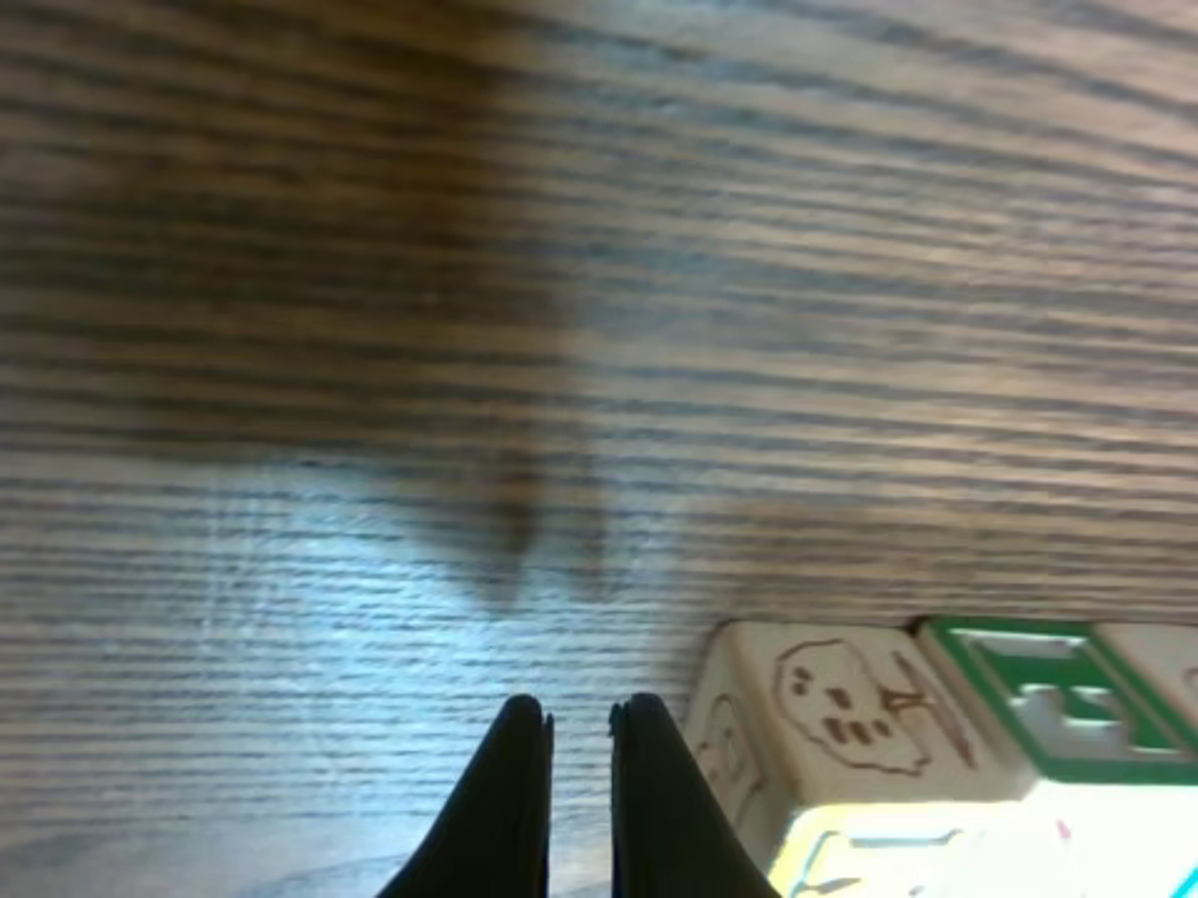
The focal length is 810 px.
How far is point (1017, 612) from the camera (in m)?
0.121
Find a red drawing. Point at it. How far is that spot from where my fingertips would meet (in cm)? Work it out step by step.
Where the fingertips would meet: pixel (563, 737), depth ≈ 9.5 cm
Red drawing: pixel (854, 714), depth ≈ 10.1 cm
Ahead = object depth - fingertip depth = 10.1 - 9.5 = 0.6 cm
Right of the fingertips ≈ 3.6 cm
Down from the fingertips ≈ -0.1 cm
Distance = √(ahead² + right² + down²) = √(0.6² + 3.6² + (-0.1)²) = 3.7 cm
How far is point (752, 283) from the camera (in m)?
0.089
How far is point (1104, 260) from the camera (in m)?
0.093
